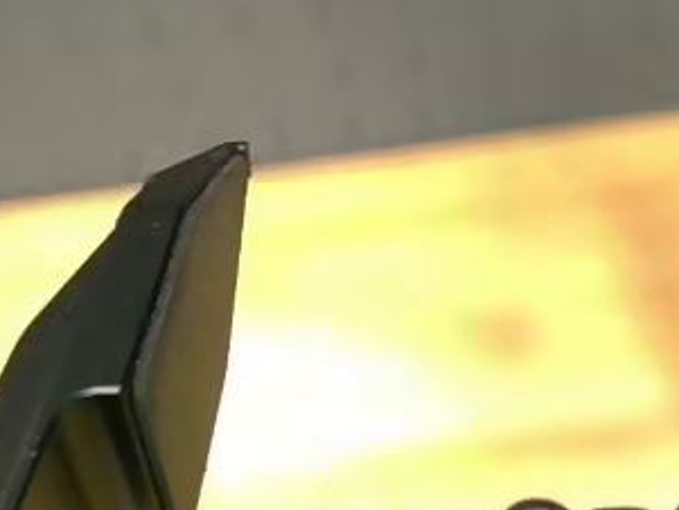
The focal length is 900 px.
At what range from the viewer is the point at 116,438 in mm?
89

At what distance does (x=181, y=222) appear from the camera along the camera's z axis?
107 millimetres

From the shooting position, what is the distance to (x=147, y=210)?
0.358ft

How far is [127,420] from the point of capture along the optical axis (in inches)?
3.48

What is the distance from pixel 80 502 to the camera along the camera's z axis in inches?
3.54

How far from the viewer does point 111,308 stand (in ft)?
0.312
